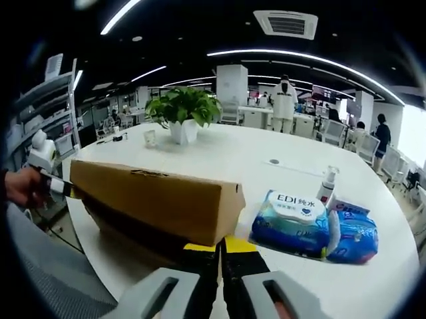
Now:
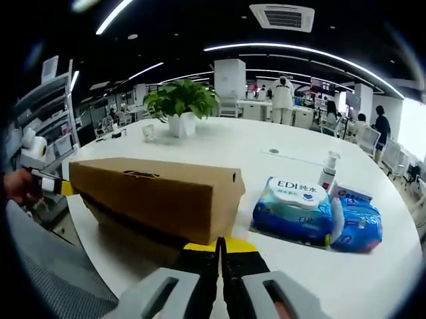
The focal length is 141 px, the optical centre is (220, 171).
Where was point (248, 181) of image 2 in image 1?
[249, 193]
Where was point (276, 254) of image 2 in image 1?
[273, 265]
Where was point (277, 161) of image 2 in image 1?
[278, 172]
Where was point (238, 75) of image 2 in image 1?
[240, 81]
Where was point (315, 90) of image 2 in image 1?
[317, 98]
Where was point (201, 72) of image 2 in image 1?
[203, 76]
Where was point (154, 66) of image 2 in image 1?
[156, 69]
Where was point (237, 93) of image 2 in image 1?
[239, 99]
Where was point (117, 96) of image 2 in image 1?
[119, 97]
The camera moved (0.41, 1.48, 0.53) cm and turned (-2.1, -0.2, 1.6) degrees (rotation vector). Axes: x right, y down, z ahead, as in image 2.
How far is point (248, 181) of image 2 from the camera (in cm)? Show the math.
Match in image 1: (249, 193)
Lens distortion: small
Without the rotation = (249, 193) rotated by (2.1, 0.2, -1.6) degrees = (250, 187)
Parallax in y = 187 - 181 = 6 px, too small to triangulate
Estimated depth ≈ 35.6 cm
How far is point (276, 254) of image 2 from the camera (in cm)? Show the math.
Match in image 1: (273, 265)
Lens distortion: too large to triangulate
Estimated depth ≈ 18.1 cm
